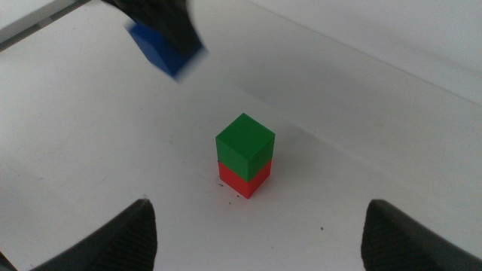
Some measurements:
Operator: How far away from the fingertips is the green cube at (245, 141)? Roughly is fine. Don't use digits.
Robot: Two hundred seventy millimetres
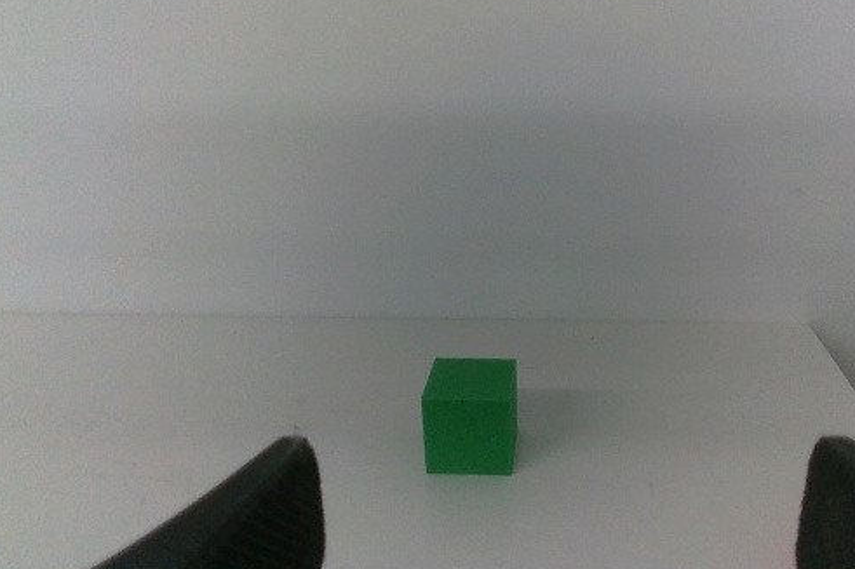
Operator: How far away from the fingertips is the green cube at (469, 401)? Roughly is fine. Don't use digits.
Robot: Three hundred thirty-four millimetres
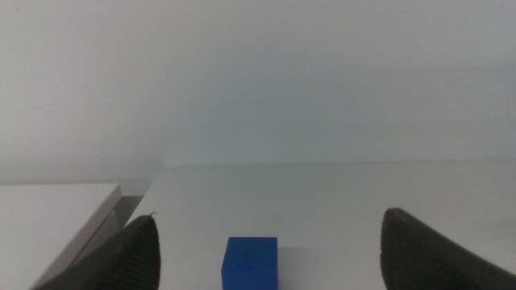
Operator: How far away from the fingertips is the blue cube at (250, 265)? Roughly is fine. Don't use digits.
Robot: Two hundred forty millimetres
